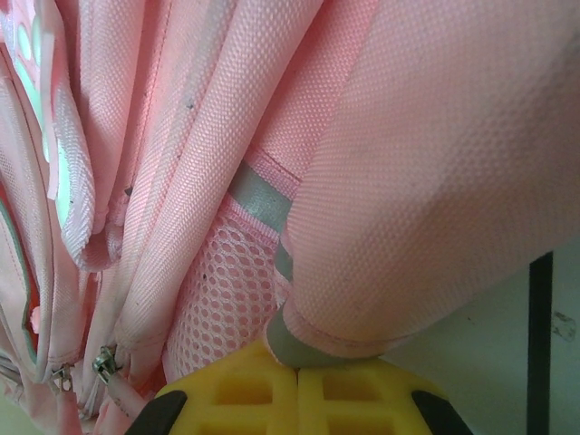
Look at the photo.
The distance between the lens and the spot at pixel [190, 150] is 0.09 m.
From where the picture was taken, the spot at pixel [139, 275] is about 0.11 m away.
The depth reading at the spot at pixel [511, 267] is 0.07 m.
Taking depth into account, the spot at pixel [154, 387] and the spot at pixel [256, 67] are 0.11 m apart.
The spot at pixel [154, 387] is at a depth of 0.13 m.
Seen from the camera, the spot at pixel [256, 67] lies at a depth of 0.08 m.
